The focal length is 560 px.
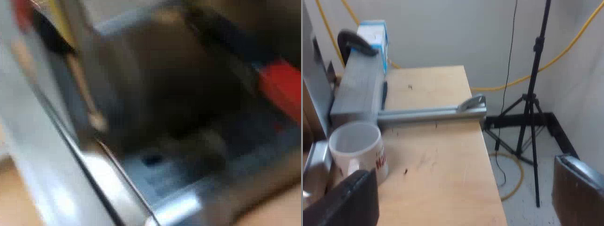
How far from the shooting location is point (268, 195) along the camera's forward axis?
0.520 metres

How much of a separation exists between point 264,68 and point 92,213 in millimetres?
211

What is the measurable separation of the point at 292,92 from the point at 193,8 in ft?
0.332

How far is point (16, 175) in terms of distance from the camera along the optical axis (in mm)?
614

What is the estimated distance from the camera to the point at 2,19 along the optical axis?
0.829 meters

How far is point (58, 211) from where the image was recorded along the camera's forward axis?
49.2 centimetres

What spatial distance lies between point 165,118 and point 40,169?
12.8 cm

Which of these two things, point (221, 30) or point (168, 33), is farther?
point (168, 33)

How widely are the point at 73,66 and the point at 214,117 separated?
143mm

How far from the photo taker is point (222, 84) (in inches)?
22.48

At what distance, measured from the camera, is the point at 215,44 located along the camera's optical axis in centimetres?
38.9

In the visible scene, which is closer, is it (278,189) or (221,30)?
(221,30)

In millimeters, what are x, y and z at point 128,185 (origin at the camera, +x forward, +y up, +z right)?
(494, -63, -19)

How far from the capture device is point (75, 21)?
1.131ft

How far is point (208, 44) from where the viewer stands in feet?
1.322

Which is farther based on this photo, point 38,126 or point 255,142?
point 38,126

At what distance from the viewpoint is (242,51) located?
365mm

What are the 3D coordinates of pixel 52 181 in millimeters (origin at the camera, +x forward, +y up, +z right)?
(521, -63, -90)

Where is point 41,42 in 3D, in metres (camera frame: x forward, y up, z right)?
(0.471, 0.058, -0.090)

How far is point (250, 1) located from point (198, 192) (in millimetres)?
195

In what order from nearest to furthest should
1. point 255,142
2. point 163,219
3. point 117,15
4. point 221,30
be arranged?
1. point 117,15
2. point 221,30
3. point 163,219
4. point 255,142

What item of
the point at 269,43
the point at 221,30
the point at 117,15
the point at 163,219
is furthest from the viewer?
the point at 269,43

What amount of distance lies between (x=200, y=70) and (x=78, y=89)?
0.129m
